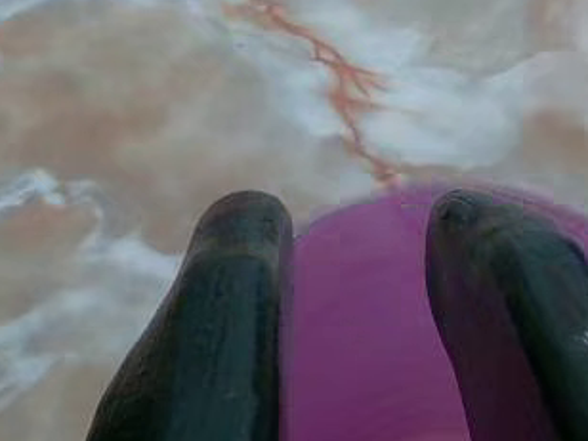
Using depth, how far is the spot at pixel (556, 79) from the spot at pixel (480, 151)? Answer in inches. Digits only.
1.9
The spot at pixel (123, 407) — depth? Answer in inches. Digits only.
2.5
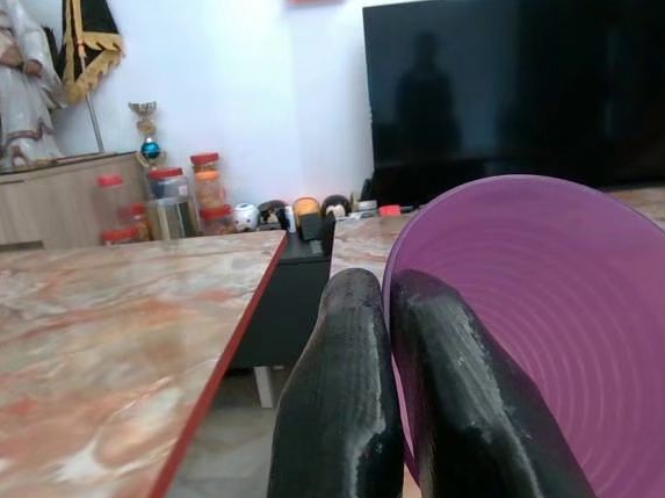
Using depth, how far is the jars seen at (172, 200) from the bowl seen at (543, 329)? Answer in inches. Digits only.
56.2
The jars seen at (172, 200) — depth? Answer in inches. Digits only.
56.7
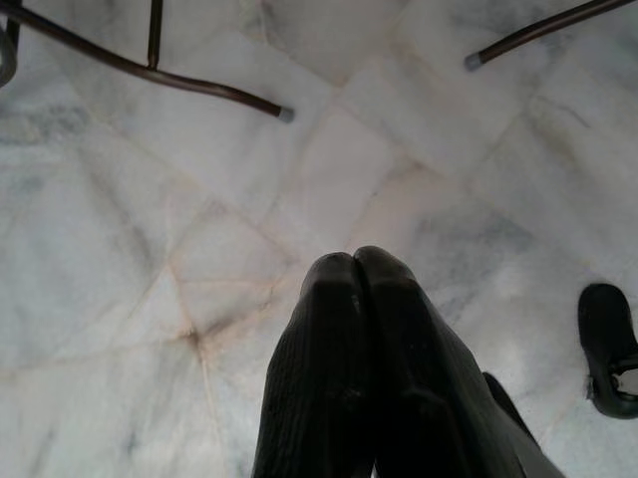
Using depth, how far is the spot at pixel (476, 174) from the pale tiled floor seen at (200, 229)? Answer in inches. Digits only.
19.1
The pale tiled floor seen at (200, 229) — depth? Answer in inches. Digits only.
28.9
